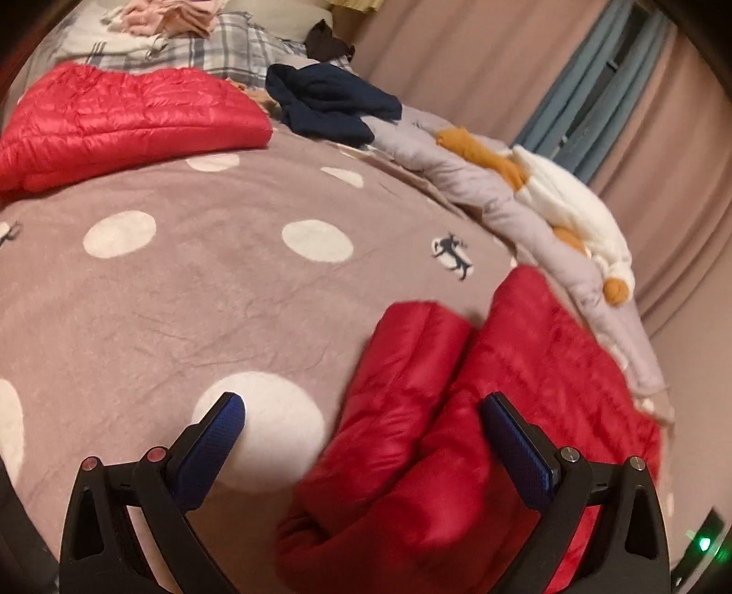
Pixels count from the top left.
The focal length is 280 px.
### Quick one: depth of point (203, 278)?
about 6.8in

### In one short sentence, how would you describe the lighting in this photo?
The scene has dim, warm indoor lighting.

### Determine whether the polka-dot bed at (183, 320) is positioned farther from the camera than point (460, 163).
no

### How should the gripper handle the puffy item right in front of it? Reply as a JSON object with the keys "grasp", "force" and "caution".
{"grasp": "pinch a fold of the quilted fabric between the jaws", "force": "gentle but firm", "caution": "lift slowly so the fabric does not slip or snag"}

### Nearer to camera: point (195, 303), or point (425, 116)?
point (195, 303)

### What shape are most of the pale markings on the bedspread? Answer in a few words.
Round or oval spots

